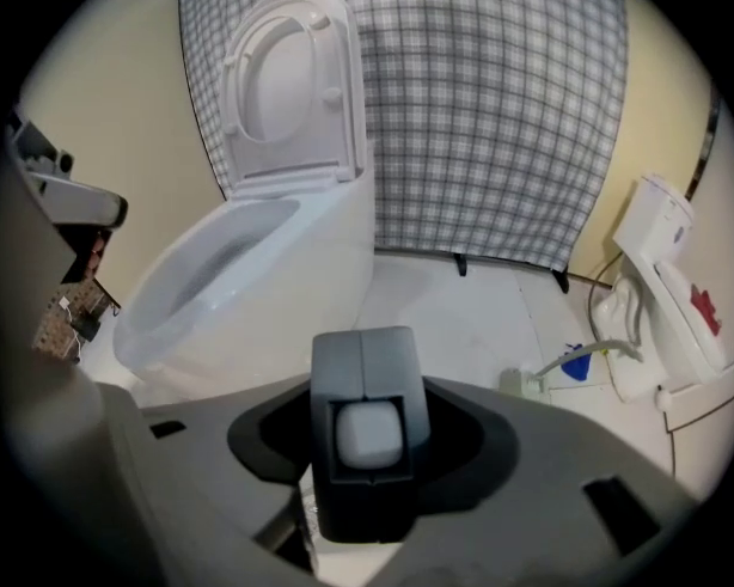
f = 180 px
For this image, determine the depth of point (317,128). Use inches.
Around 11.3 inches.
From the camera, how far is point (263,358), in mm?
211 millimetres, roughly.
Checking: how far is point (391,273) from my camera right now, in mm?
Somewhere near 768 millimetres.
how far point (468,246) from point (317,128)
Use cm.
Looks like 69.7 centimetres.
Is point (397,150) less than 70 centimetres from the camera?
yes
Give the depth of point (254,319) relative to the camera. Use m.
It's roughly 0.185 metres from the lens.
